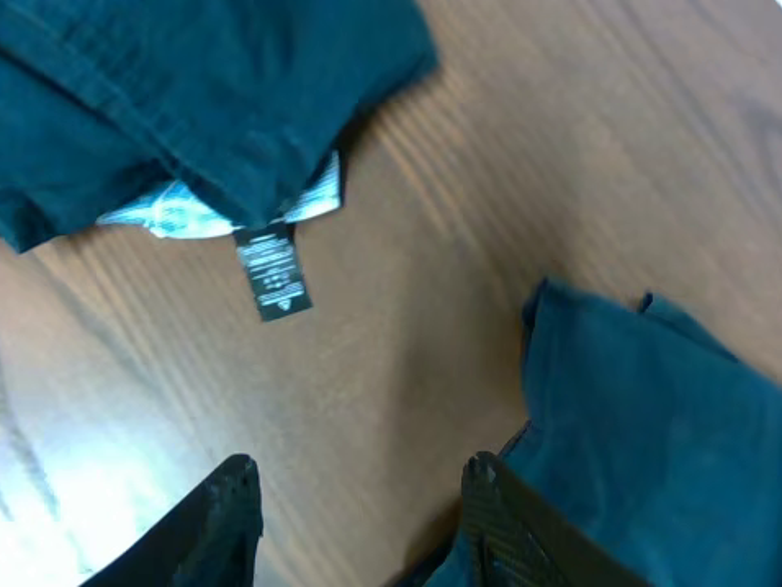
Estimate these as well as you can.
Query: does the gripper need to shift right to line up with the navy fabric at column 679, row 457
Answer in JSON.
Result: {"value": true}
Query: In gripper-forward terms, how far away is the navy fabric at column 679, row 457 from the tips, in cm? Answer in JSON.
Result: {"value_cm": 16.9}
